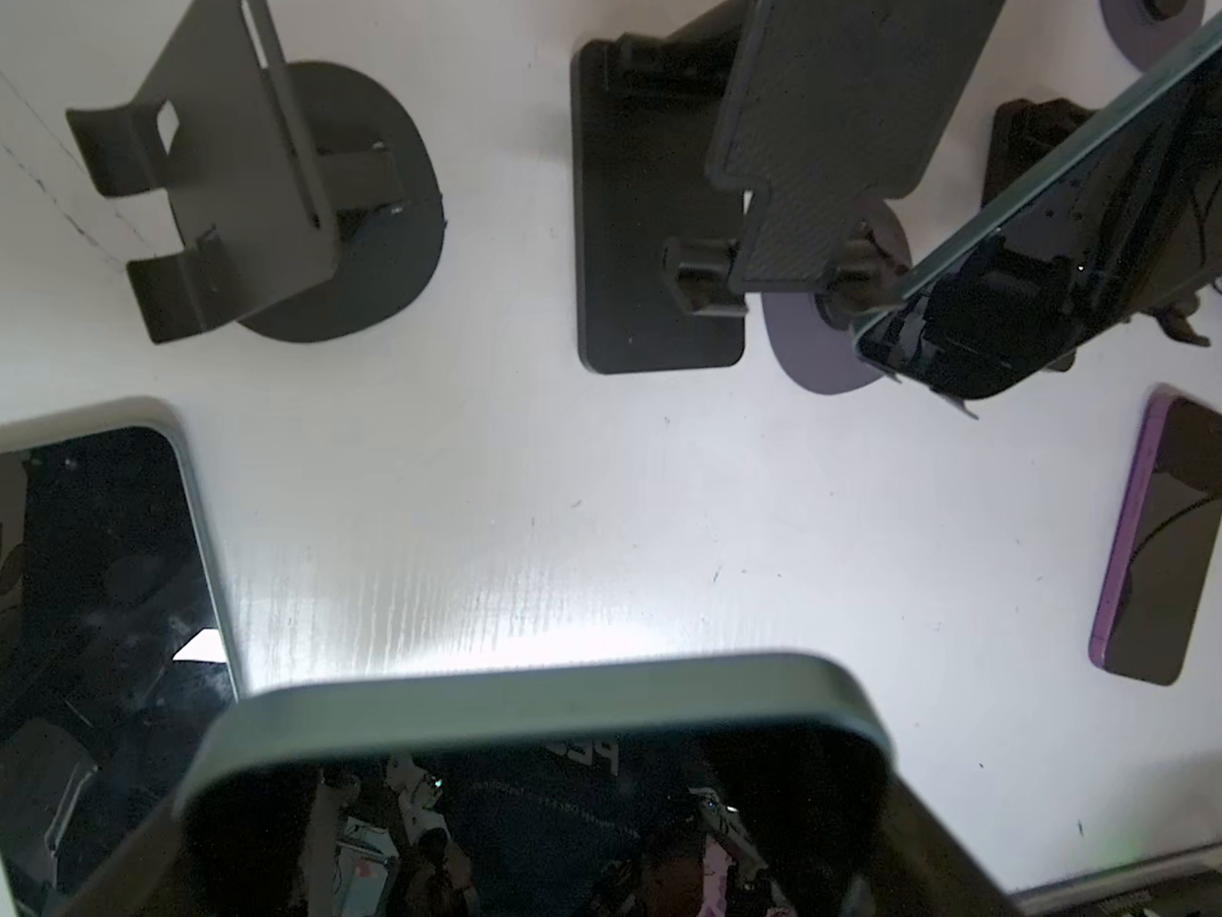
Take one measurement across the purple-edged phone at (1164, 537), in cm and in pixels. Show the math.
Actual size ≈ 14.5 cm
Endpoints: (1130, 676), (1198, 405)
Size in the image = √((1198 − 1130)² + (676 − 405)²) = 279 px
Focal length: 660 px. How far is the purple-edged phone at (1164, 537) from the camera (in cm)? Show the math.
Distance from the camera = focal length × actual size ÷ size in the image = 660 × 14.5 ÷ 279 = 34.3 cm
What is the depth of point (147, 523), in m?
0.20
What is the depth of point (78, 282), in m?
0.20
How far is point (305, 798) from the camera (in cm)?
6.9
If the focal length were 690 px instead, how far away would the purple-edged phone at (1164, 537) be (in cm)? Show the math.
Distance from the camera = focal length × actual size ÷ size in the image = 690 × 14.5 ÷ 279 = 35.9 cm
